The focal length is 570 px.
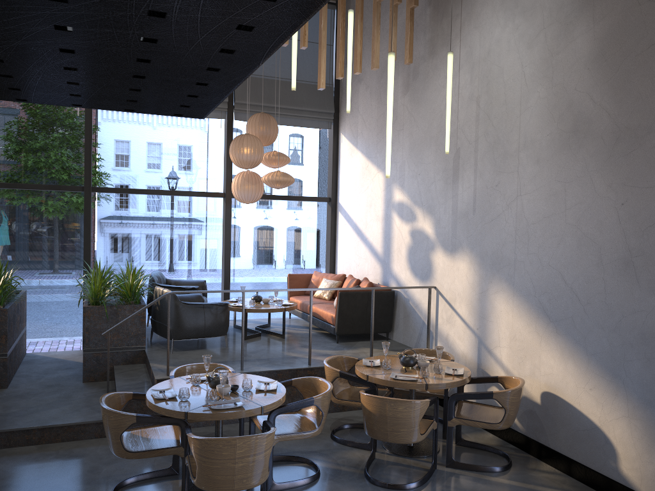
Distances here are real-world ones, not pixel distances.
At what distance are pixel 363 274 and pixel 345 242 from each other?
855 millimetres

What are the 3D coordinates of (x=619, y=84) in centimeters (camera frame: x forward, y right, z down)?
(446, 230, -127)

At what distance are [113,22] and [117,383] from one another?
606 cm

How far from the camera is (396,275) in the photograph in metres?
7.76

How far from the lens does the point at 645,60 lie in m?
4.25

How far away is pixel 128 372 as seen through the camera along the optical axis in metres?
6.48

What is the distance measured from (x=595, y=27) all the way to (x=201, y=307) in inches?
197

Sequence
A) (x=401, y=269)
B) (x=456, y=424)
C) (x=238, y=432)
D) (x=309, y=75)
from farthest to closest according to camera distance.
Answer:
(x=309, y=75), (x=401, y=269), (x=238, y=432), (x=456, y=424)

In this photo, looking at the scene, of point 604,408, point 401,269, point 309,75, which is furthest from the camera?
point 309,75

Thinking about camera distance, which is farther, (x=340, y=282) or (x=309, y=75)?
(x=309, y=75)

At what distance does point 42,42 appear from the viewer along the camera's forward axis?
0.65 m

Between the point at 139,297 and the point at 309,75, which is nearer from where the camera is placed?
the point at 139,297

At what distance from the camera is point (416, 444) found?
5450 mm

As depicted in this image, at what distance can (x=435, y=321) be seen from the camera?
6842 mm

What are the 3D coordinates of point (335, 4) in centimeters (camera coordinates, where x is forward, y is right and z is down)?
(961, 14, -408)

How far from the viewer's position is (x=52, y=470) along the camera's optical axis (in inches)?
186

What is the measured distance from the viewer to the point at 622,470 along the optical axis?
173 inches

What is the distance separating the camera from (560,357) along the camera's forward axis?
501 centimetres

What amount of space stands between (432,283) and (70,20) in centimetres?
656

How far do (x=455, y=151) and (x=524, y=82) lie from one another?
4.06 feet

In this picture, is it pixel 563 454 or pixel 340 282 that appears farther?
pixel 340 282

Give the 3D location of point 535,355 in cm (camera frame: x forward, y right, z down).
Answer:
(529, 194, 102)

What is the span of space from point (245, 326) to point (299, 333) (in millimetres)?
904
